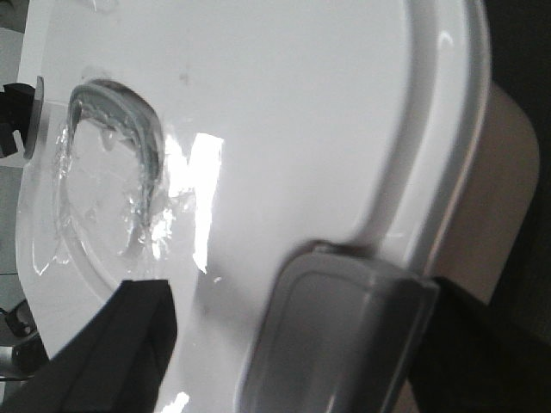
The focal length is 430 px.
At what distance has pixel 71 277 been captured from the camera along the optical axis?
222mm

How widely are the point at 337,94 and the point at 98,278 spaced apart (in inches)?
6.06

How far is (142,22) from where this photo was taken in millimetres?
177

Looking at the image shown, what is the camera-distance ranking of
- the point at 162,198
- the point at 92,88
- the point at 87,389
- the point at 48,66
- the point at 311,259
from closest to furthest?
1. the point at 87,389
2. the point at 311,259
3. the point at 162,198
4. the point at 92,88
5. the point at 48,66

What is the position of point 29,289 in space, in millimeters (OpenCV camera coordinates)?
(-155, 61, 272)

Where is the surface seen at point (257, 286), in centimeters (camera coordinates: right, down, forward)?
(-0.5, 2.5, 11.2)

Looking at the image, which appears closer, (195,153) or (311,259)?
(311,259)

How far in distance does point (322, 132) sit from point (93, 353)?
0.215 feet

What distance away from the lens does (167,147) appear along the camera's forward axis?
154 mm

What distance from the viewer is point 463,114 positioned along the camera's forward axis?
0.082 metres

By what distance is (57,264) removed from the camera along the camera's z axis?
0.239 metres

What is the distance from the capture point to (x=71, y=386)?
0.072 meters

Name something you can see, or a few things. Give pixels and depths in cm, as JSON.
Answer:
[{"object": "matching grey clasp", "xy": [343, 335], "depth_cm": 8.8}]

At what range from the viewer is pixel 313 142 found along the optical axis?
0.330 feet

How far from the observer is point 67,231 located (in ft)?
0.763

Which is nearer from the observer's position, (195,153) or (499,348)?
(499,348)

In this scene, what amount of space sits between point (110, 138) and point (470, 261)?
6.09 inches

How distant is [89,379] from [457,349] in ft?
0.227
